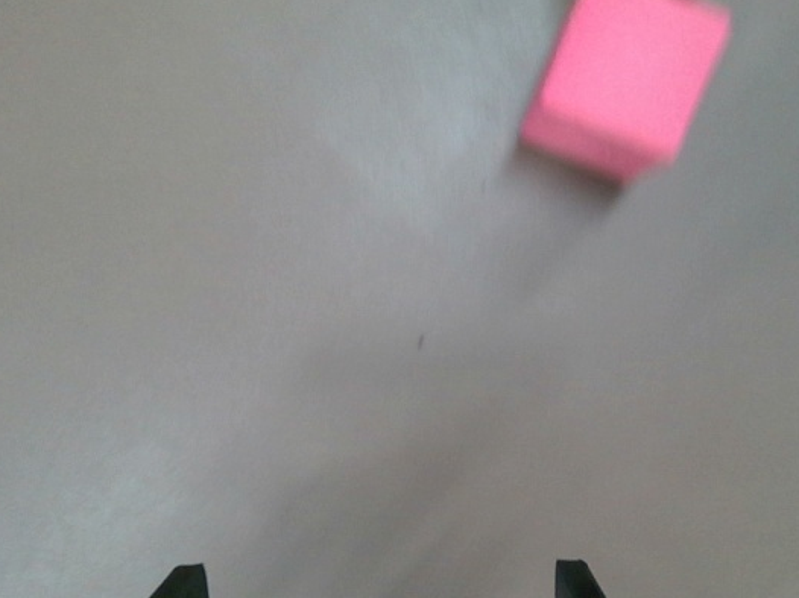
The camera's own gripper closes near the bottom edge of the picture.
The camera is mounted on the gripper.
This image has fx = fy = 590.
Euclidean distance to the red cube from fingertips (cm): 21.4
